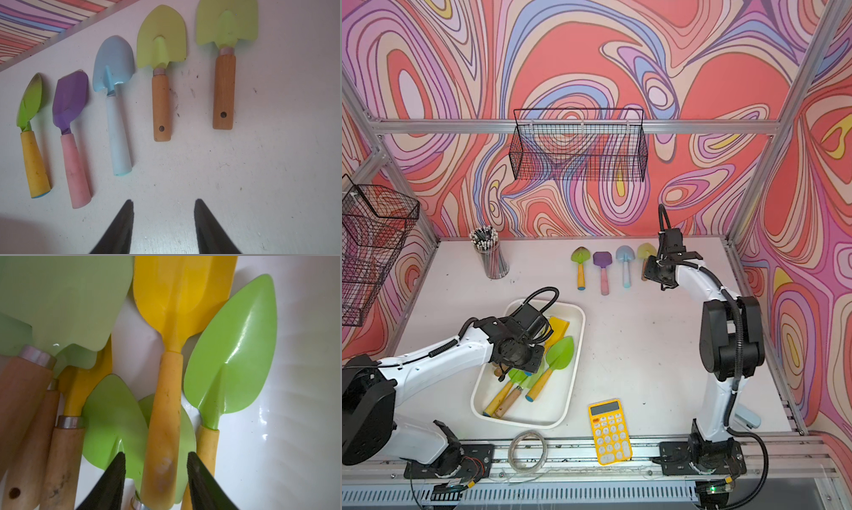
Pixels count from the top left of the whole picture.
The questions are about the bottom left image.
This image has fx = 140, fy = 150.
Q1. Using the camera on the wrist, should the hand be nudged up or down to point right at the pale green shovel at 57,305? Use a full sentence.
A1. The gripper, to aim squarely at the pale green shovel at 57,305, must move in the image up.

Q2. is the gripper right of the bright green pointed shovel at 233,355
A2. no

Q3. Under 35mm from my fingertips to the yellow shovel at 168,388?
A3. no

Q4. What's the approach-axis offset to the bright green pointed shovel at 233,355 from the fingertips? Use a full sentence.
A4. The forward offset of the bright green pointed shovel at 233,355 from the gripper's fingertips along the tool axis is 41mm.

Q5. I need to line up with the pale green shovel at 57,305. How far sideways? Use a full sentence.
A5. The TCP must translate sideways to align with the pale green shovel at 57,305, by 60mm left.

Q6. How far ahead of the fingertips is the pale green shovel at 57,305, measured along the gripper's pointing direction? Use a full sentence.
A6. The approach depth from the fingertips to the pale green shovel at 57,305 is about 35mm.

Q7. As the gripper's camera sees it, which way, up or down, to aim at the bright green pointed shovel at 233,355? Use a full sentence.
A7. For the fingers to point right at the bright green pointed shovel at 233,355, the wrist-cam view says move up.

